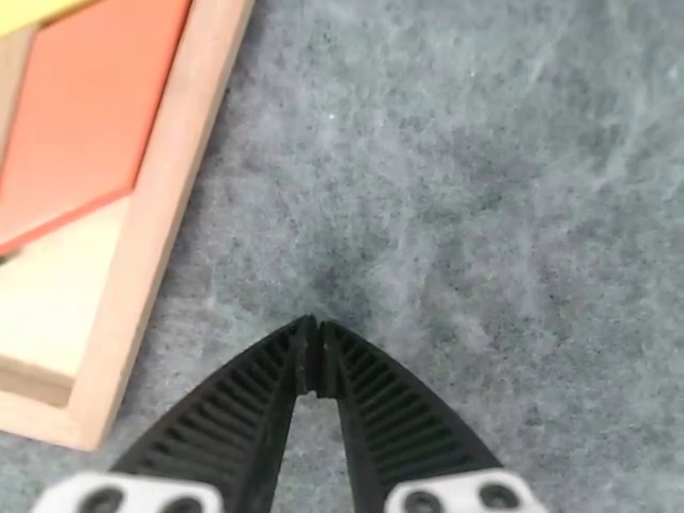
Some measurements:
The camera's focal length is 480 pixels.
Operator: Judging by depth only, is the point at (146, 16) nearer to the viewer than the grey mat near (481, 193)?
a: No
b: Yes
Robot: b: Yes
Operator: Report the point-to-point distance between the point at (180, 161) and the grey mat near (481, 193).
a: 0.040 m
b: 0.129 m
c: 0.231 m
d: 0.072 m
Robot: d: 0.072 m
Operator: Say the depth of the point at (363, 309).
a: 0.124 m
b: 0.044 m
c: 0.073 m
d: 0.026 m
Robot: a: 0.124 m
